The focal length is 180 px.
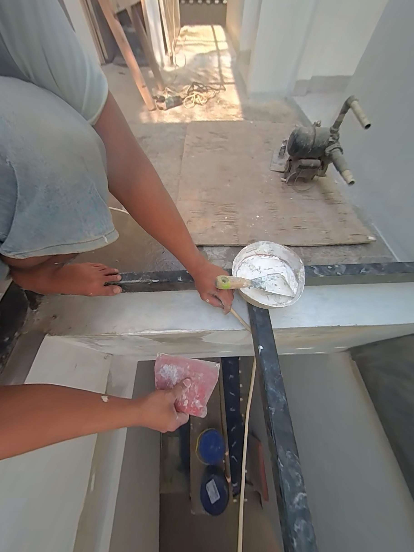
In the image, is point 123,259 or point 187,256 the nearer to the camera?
point 187,256

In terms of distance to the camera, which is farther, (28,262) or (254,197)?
(254,197)

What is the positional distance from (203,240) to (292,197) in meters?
0.547

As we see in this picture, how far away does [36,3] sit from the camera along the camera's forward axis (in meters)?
0.140

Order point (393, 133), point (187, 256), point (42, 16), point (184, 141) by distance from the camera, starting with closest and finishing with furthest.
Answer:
1. point (42, 16)
2. point (187, 256)
3. point (393, 133)
4. point (184, 141)

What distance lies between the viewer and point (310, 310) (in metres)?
0.528

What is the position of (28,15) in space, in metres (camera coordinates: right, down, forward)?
(-0.139, -0.204, 0.139)

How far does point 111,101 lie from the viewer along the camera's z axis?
21.3 cm

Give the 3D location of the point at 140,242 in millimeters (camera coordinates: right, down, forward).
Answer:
(-298, -148, 800)

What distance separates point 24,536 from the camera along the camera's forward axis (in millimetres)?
446

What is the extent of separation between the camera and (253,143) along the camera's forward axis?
122.3 cm

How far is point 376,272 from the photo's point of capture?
48.7cm

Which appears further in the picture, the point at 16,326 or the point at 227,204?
the point at 227,204

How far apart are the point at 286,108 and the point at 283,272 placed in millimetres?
1757

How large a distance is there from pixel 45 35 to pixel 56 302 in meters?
0.572

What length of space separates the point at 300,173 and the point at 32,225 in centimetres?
111.6

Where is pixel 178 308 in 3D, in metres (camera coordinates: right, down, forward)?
(-0.085, 0.097, 0.530)

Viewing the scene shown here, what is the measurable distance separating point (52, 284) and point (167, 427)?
42.0 centimetres

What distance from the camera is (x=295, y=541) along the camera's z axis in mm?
263

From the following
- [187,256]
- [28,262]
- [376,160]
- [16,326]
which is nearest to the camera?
[28,262]

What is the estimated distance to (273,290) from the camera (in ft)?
1.420

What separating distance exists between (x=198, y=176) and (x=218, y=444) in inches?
104.24

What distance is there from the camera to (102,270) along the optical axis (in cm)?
49.0
